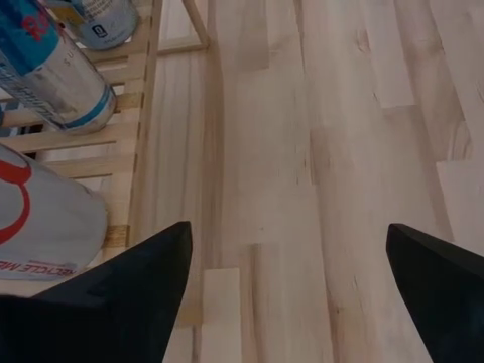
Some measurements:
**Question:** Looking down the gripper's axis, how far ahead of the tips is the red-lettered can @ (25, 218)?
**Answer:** In the pointing direction, the distance still to close between the jaws and the red-lettered can @ (25, 218) is 0.04 m.

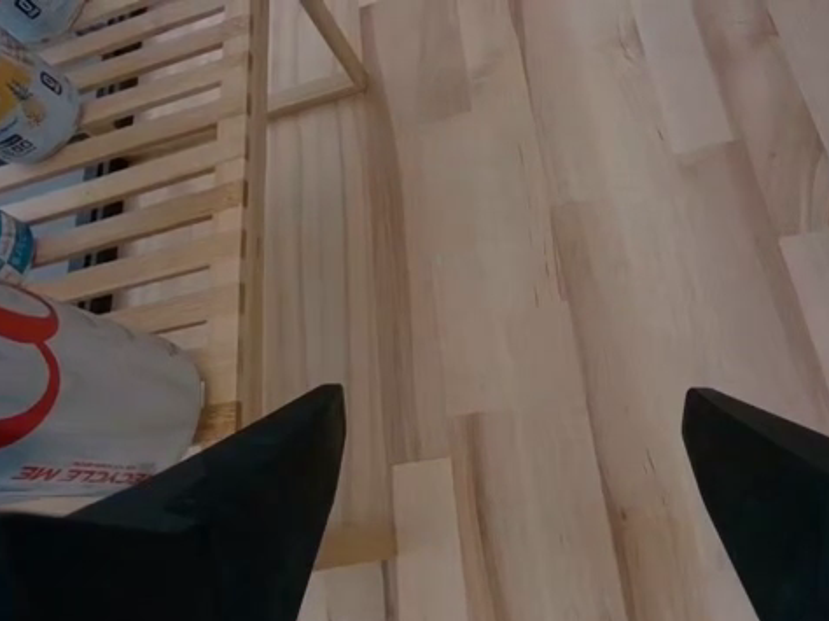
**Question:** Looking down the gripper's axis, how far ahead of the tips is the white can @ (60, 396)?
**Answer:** In the pointing direction, the distance still to close between the jaws and the white can @ (60, 396) is 0.05 m.

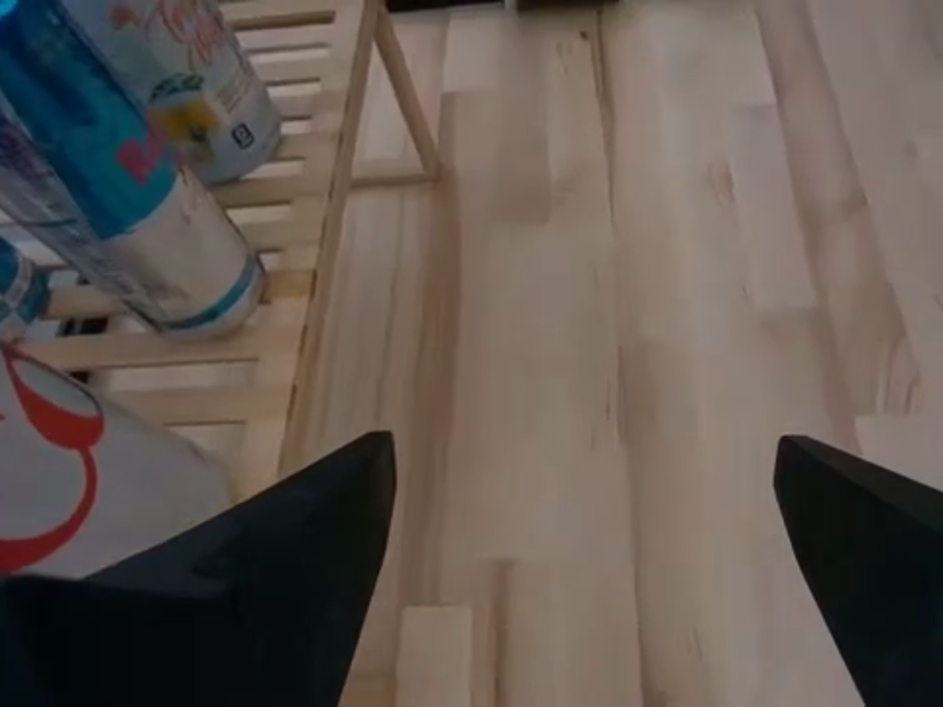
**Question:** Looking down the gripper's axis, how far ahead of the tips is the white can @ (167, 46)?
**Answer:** In the pointing direction, the distance still to close between the jaws and the white can @ (167, 46) is 0.16 m.

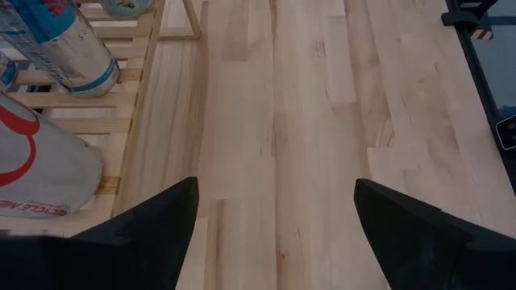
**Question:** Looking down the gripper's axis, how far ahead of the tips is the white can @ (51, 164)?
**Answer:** In the pointing direction, the distance still to close between the jaws and the white can @ (51, 164) is 0.04 m.

